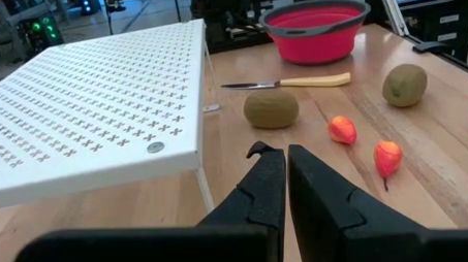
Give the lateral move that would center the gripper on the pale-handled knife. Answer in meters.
For the pale-handled knife: 0.110 metres to the right.
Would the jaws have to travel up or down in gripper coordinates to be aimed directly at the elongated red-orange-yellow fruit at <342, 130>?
You'd move down.
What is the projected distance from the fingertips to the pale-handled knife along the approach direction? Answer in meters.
0.400 metres along the approach axis.
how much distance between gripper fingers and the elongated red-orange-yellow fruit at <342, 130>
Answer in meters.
0.285 metres.
